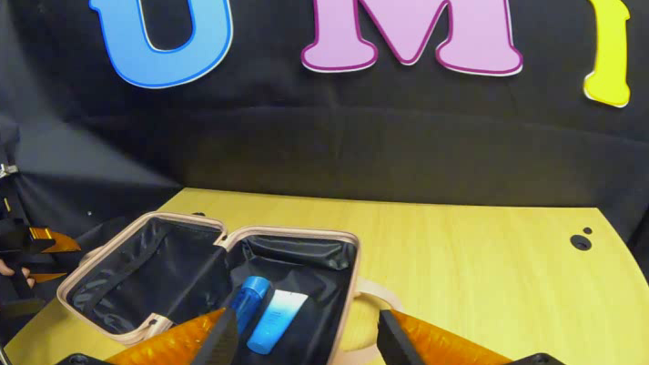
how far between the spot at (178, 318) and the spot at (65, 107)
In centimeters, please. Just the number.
63.0

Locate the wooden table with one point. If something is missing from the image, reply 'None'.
(491, 290)

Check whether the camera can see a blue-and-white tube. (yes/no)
yes

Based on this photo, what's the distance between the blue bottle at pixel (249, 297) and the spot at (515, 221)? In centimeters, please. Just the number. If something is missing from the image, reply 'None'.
55.3

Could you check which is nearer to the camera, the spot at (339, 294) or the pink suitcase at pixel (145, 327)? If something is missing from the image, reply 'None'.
pink suitcase at pixel (145, 327)

